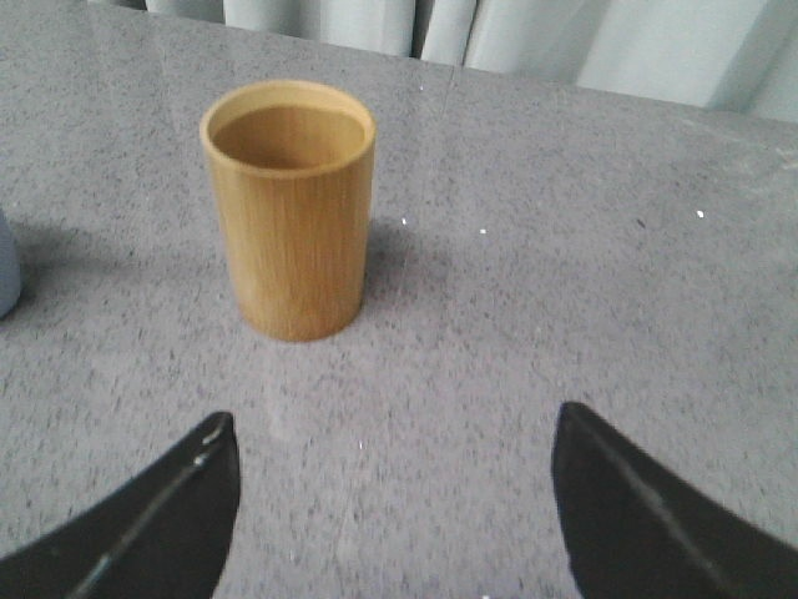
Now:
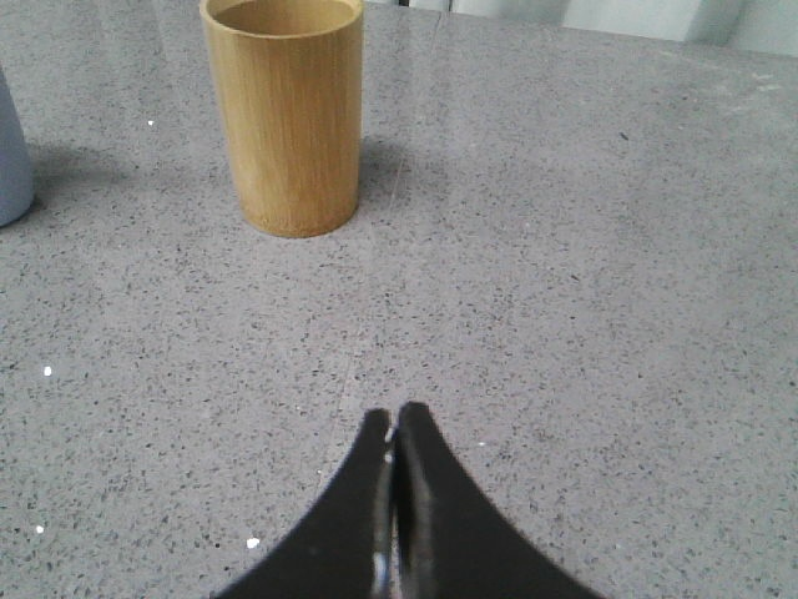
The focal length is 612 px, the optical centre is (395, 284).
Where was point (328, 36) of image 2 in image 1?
[337, 170]
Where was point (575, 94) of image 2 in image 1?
[590, 170]
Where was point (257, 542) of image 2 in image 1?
out of view
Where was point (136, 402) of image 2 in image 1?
hidden
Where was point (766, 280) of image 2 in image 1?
[787, 403]
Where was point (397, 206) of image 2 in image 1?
[402, 305]
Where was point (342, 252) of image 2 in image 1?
[344, 361]
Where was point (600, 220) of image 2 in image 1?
[615, 325]
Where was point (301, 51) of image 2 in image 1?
[307, 188]
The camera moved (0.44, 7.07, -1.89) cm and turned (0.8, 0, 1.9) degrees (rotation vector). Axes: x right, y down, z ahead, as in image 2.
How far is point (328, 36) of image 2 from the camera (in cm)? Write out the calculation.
Match in image 1: (337, 170)
Lens distortion: small
Without the rotation = (337, 170) rotated by (-0.8, 0, -1.9) degrees = (334, 181)
Disparity in y = 181 - 36 = 145 px
Pixels from centre = 181 - 284 = -103 px
Depth = (focal length * move down - pixels from centre * move ahead) / disparity = (612 * 7.07 - (-103) * (-1.89)) / 145 = (4326.84 - 194.67) / 145 = 4132.17 / 145 = 28.5 cm
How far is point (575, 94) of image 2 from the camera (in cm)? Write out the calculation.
Match in image 1: (590, 170)
Lens distortion: small
Without the rotation = (590, 170) rotated by (-0.8, 0, -1.9) degrees = (586, 172)
Disparity in y = 172 - 94 = 78 px
Pixels from centre = 172 - 284 = -112 px
Depth = (focal length * move down - pixels from centre * move ahead) / disparity = (612 * 7.07 - (-112) * (-1.89)) / 78 = (4326.84 - 211.68) / 78 = 4115.16 / 78 = 52.8 cm
